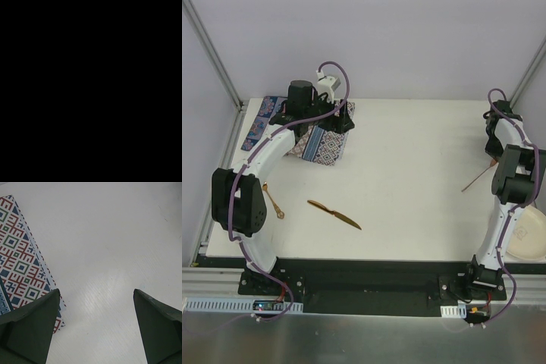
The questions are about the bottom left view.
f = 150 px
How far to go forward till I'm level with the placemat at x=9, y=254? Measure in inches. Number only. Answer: 6.1
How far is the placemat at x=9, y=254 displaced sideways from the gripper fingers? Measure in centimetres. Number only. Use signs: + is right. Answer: -18.7
